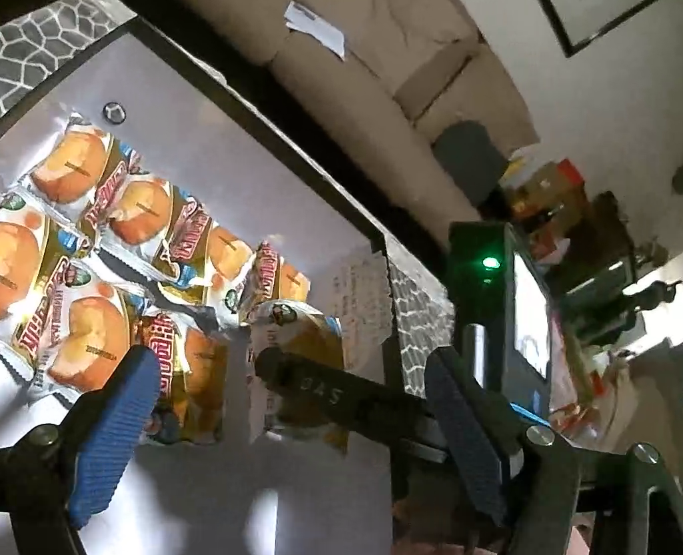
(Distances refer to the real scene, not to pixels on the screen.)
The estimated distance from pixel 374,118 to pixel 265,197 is 0.897 m.
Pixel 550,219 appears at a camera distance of 1.940 m.
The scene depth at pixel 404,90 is 1.479 m.
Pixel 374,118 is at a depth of 1.122 m.
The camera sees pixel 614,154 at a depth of 2.143 m.
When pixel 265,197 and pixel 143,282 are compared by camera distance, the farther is pixel 265,197.
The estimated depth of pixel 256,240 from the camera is 0.360 m.
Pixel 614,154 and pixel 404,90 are 1.664 m apart.
